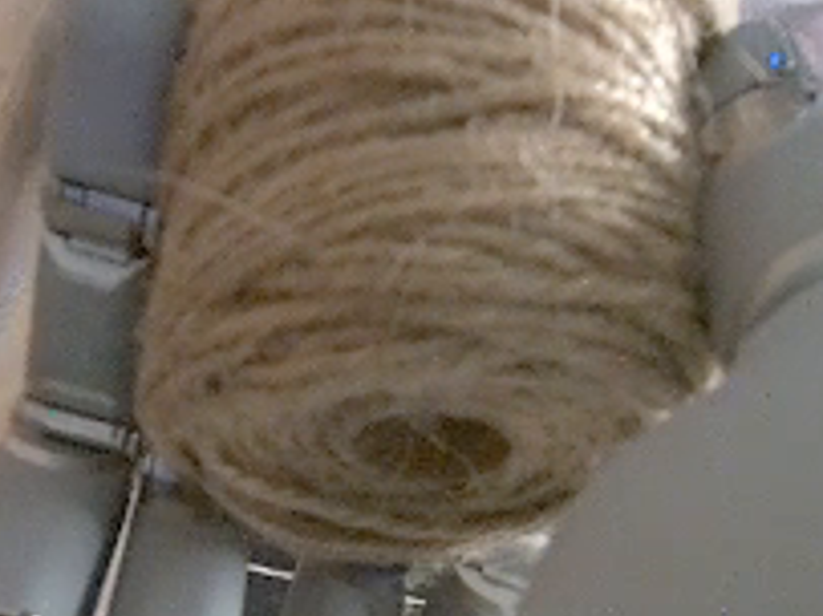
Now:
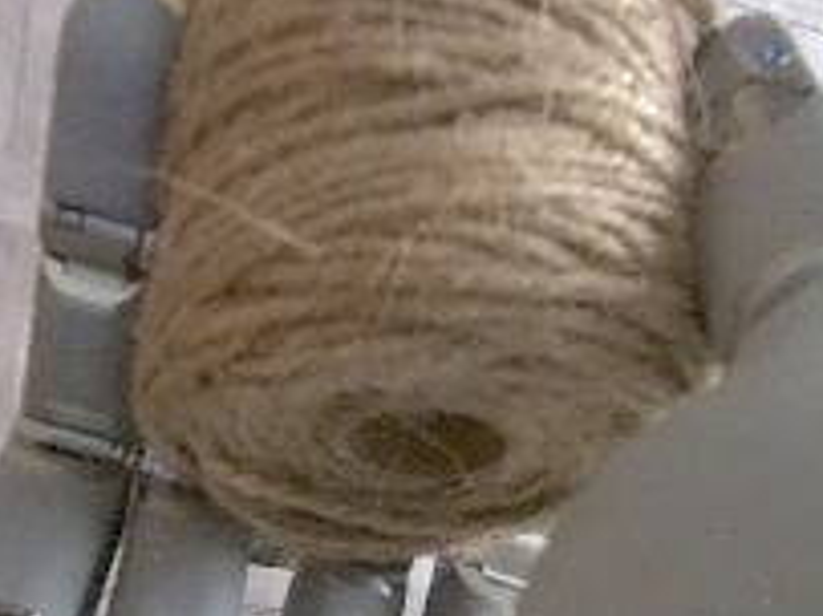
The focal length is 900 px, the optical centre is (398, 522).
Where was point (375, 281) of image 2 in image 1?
moved
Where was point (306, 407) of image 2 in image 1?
moved
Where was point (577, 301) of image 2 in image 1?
moved
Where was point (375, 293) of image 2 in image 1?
moved
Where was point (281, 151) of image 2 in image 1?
moved
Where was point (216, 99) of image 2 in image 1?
moved
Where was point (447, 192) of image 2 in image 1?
moved
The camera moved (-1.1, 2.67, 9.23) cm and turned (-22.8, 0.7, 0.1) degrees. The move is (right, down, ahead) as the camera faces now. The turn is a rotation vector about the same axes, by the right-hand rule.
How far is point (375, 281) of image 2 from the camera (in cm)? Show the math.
In image 1: it moved, so can't triangulate
Depth by eye: about 8.5 cm
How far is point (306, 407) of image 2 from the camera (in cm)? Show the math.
In image 1: it moved, so can't triangulate
Depth by eye: about 9.2 cm
